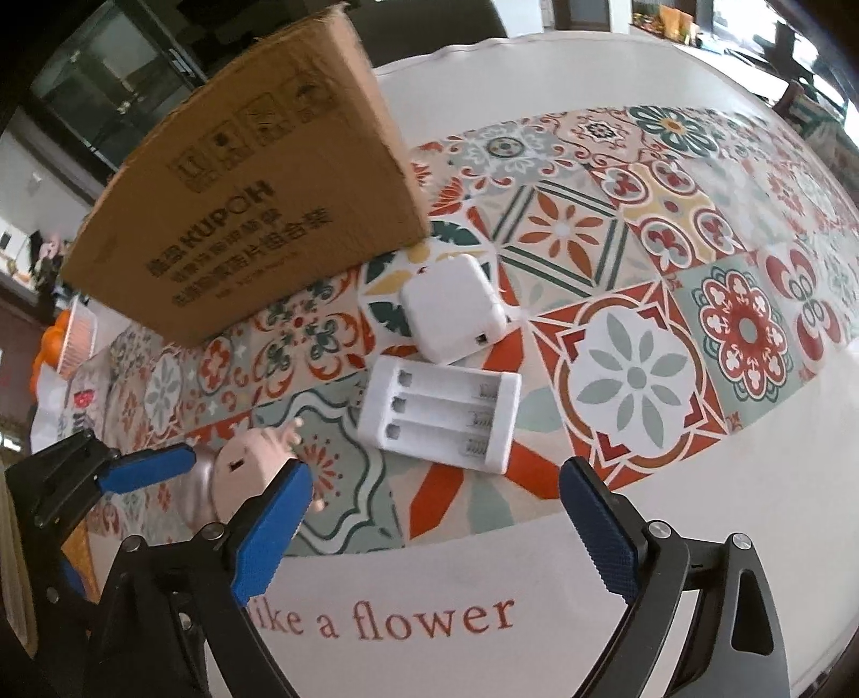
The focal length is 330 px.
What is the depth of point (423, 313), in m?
0.154
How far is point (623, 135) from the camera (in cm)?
19.4
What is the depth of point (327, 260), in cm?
19.3
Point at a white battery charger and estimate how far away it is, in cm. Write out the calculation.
Location: (442, 416)
Opposite edges: (363, 397), (514, 425)
Apparent size = sqrt((514 - 363)^2 + (425 - 397)^2) = 154 px
True size ≈ 7.4 cm
Depth = focal length * true size / apparent size = 330 * 7.4 / 154 = 15.9 cm
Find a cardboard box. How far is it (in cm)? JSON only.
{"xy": [257, 198], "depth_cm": 13.1}
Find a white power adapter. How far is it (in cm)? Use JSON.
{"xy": [454, 308], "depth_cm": 15.1}
